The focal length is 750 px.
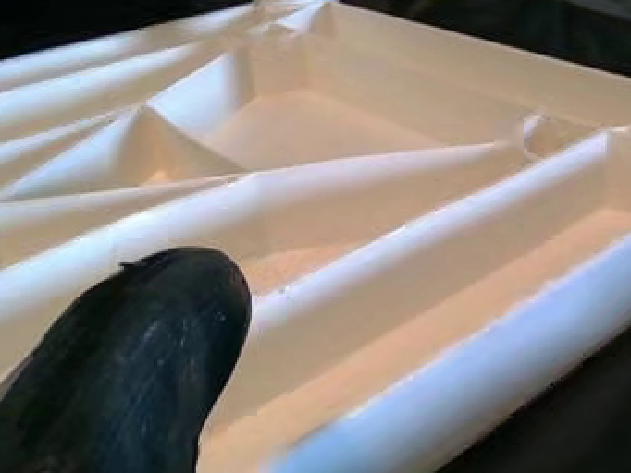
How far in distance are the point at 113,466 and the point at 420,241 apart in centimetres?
16.9

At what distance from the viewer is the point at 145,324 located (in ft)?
0.26

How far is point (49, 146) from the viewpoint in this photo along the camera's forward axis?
342mm

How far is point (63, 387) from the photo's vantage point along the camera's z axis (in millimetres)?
69

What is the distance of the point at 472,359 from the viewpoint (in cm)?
18.3

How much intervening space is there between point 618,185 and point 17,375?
0.855 ft

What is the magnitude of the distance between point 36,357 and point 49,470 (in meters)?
0.01

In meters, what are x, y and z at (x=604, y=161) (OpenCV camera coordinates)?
(0.115, -0.030, 0.283)

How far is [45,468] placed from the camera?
63mm

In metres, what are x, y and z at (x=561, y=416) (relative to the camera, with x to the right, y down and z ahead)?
(0.067, 0.049, 0.198)

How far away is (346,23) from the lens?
0.49 meters

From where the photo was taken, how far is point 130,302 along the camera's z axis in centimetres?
8.0

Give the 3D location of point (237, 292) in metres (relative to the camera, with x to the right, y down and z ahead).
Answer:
(-0.010, 0.007, 0.100)

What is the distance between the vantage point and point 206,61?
1.545ft

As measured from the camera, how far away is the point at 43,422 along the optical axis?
0.07m
